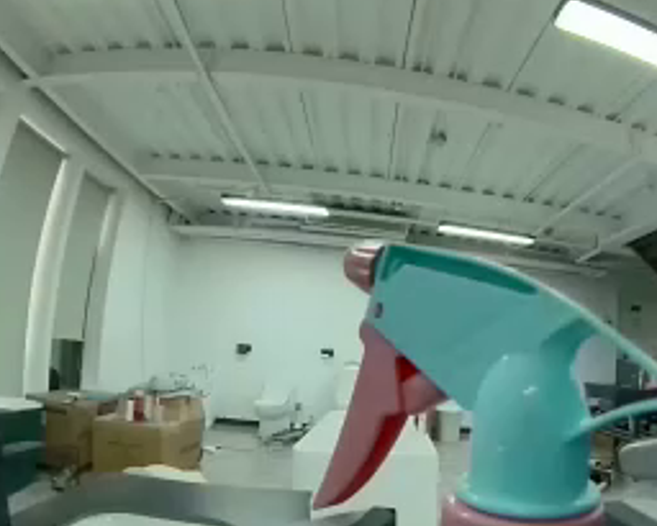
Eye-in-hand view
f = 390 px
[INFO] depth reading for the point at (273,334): 17 feet.
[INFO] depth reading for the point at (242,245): 18 feet.
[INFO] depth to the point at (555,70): 7 feet.
